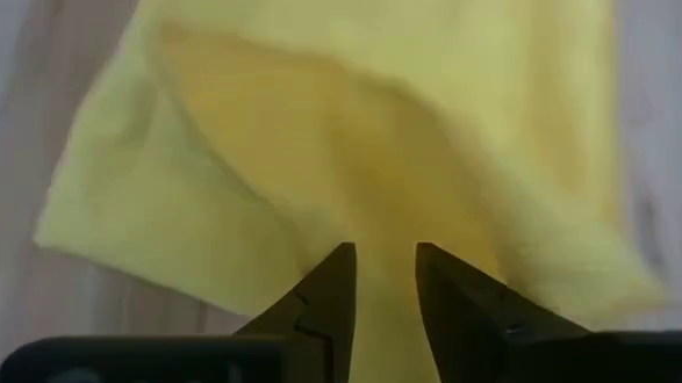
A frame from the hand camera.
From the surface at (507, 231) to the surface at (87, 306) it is 147mm.
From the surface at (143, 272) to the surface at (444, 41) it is 145mm.
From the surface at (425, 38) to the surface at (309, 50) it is 50mm.
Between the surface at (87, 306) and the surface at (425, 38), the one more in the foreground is the surface at (87, 306).
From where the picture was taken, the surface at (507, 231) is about 139mm away.
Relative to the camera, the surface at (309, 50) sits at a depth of 148mm.
